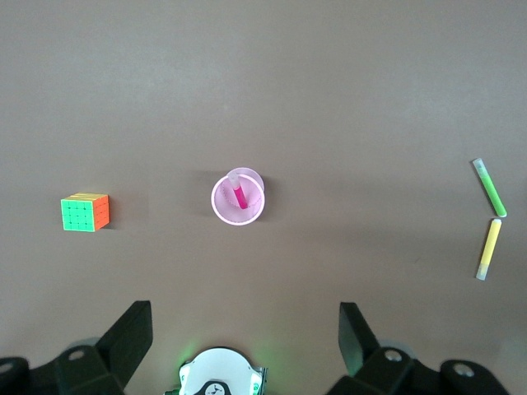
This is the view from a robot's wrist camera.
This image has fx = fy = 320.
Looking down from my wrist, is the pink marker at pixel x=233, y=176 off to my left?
yes
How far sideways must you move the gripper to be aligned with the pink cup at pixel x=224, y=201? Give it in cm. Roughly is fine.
The TCP must translate sideways to align with the pink cup at pixel x=224, y=201, by 7 cm left.
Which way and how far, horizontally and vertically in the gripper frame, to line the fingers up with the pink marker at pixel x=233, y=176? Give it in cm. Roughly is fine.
Aligning the claw with the pink marker at pixel x=233, y=176 in the tool frame takes 5 cm left and 7 cm up.
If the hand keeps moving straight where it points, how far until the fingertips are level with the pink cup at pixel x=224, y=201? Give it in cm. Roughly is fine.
In the gripper's forward direction, the gap from the tips to the pink cup at pixel x=224, y=201 measures 44 cm.
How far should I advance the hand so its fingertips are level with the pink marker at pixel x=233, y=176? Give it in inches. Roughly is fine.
The axial distance from the jaws to the pink marker at pixel x=233, y=176 is 15 in.
